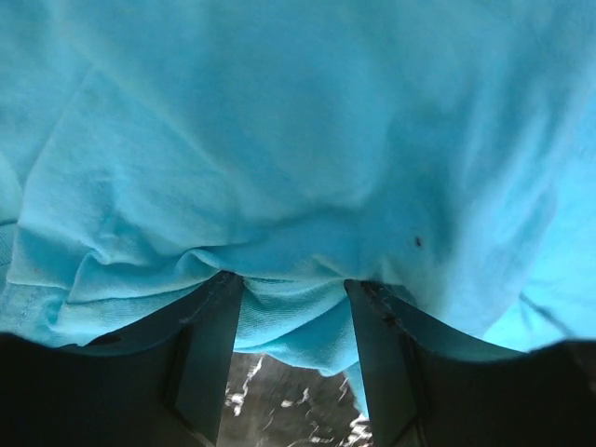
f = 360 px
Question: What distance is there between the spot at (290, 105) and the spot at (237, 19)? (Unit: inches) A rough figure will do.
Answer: approx 1in

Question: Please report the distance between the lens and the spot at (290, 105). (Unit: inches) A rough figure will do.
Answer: The camera is 4in from the spot at (290, 105).

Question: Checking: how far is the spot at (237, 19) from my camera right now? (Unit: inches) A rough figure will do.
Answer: 4in from the camera.

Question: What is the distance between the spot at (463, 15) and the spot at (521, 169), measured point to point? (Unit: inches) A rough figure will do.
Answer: My estimate is 2in.

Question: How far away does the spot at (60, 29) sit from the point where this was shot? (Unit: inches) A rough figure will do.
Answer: Maybe 4in.

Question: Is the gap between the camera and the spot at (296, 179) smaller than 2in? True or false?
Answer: false

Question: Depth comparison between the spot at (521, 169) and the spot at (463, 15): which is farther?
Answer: It would be the spot at (521, 169).

